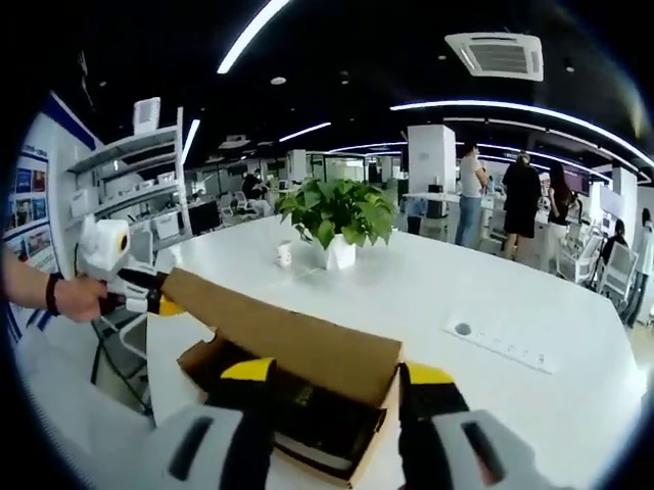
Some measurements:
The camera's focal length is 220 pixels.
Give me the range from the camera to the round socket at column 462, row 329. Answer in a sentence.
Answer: From where the picture was taken, the round socket at column 462, row 329 is about 401 millimeters away.
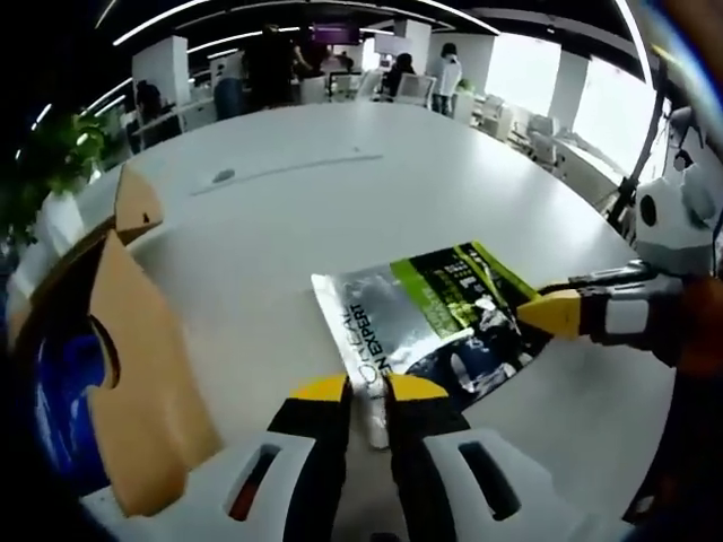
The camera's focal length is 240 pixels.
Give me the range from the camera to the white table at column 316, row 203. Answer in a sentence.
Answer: From where the picture was taken, the white table at column 316, row 203 is about 241 millimeters away.
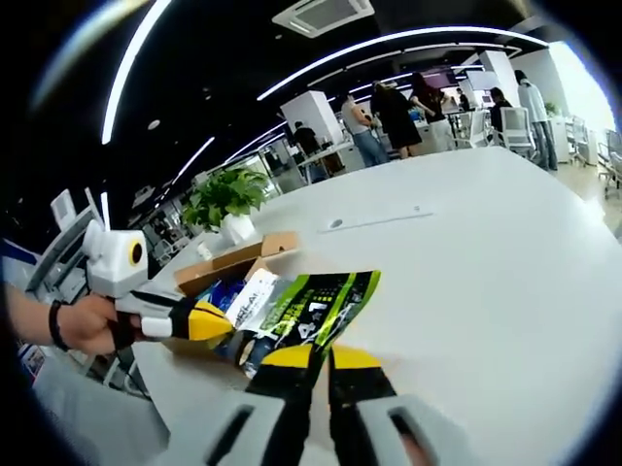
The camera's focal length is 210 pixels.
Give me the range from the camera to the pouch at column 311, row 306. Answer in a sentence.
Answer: From where the picture was taken, the pouch at column 311, row 306 is about 155 millimeters away.
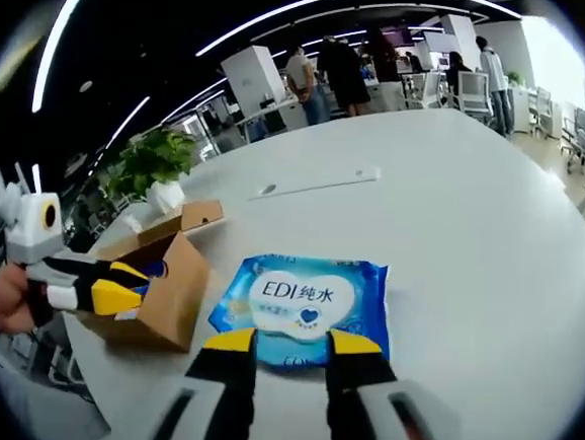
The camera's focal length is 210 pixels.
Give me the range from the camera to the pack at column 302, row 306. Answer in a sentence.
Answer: From where the picture was taken, the pack at column 302, row 306 is about 188 millimeters away.
